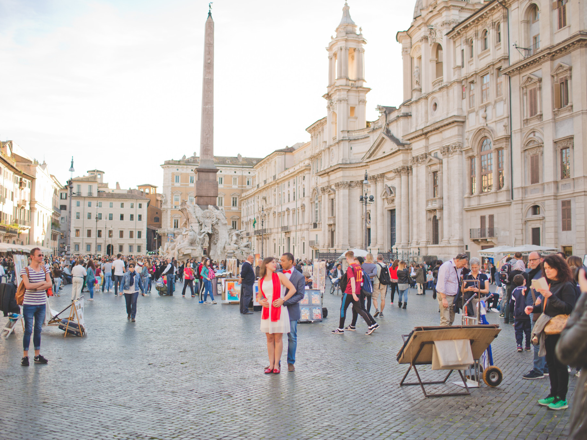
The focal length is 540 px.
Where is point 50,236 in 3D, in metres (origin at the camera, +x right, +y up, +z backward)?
(-31.59, -2.18, -70.00)

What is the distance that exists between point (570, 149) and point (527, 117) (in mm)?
3607

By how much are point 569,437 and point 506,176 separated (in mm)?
30292

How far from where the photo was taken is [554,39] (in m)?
27.4

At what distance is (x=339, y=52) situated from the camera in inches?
2141

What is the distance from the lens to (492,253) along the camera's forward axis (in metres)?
25.8

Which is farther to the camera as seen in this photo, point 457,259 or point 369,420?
point 457,259

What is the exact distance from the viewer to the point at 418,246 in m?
39.9

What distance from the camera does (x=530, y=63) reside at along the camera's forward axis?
93.1 ft

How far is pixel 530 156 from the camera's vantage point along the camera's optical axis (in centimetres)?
2880

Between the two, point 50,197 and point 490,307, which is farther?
point 50,197

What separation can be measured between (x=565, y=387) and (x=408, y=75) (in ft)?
139

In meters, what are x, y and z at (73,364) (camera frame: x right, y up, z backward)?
(-3.08, -2.02, -7.53)

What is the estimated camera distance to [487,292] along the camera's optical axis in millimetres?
8273

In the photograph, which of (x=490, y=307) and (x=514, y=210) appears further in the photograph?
(x=514, y=210)

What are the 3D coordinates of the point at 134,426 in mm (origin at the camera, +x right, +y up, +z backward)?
(-1440, -1875, -4896)

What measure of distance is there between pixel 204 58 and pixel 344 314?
27.3m

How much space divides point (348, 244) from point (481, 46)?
23.7m

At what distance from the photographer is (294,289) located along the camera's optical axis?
720cm

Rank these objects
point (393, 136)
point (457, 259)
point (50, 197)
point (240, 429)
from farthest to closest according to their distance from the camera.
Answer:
1. point (50, 197)
2. point (393, 136)
3. point (457, 259)
4. point (240, 429)

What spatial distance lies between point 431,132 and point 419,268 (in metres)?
17.7

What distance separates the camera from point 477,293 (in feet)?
27.5

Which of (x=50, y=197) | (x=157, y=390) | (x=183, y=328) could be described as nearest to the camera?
(x=157, y=390)
